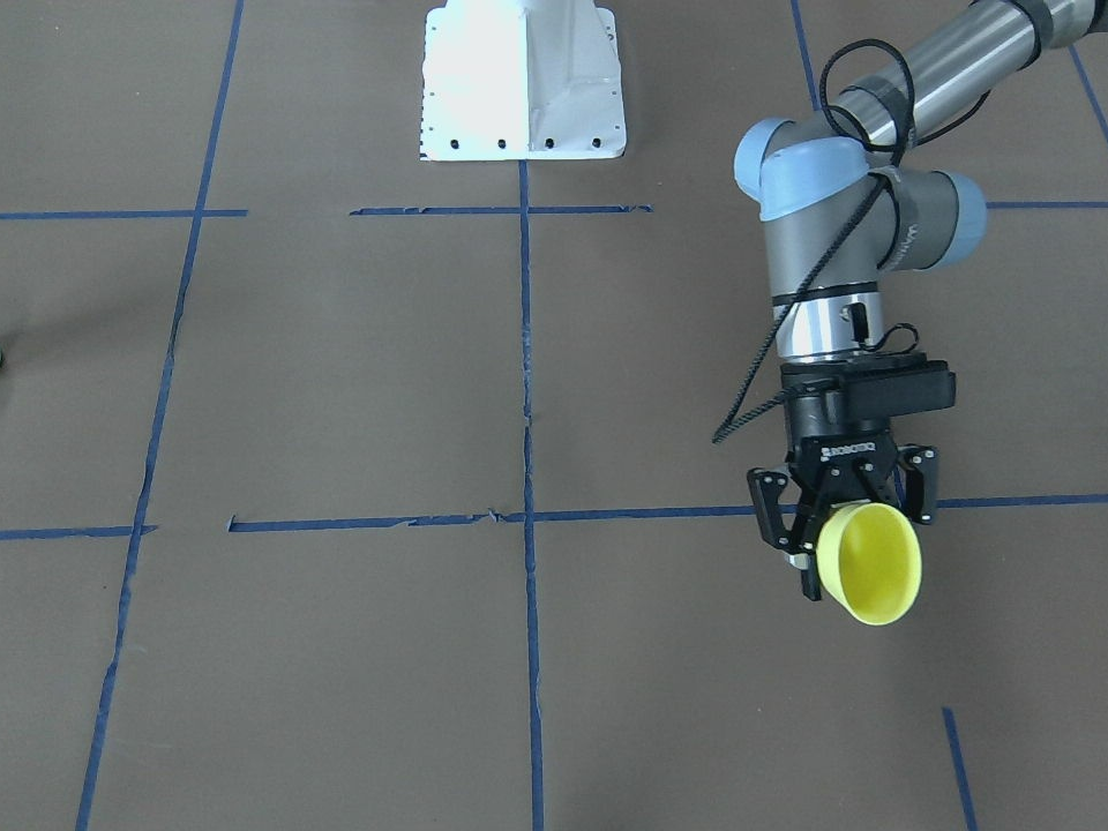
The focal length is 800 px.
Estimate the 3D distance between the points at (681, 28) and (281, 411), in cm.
76.7
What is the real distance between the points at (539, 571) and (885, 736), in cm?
36.7
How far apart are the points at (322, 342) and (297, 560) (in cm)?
25.4
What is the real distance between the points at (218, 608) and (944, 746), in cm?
71.2
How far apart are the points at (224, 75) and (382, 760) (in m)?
0.894
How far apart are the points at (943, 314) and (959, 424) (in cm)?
14.8
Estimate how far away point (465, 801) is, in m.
0.724
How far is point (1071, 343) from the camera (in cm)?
95.8
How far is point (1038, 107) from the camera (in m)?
1.111
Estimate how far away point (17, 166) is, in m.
0.994
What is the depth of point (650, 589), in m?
0.809
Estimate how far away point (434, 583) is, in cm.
80.5
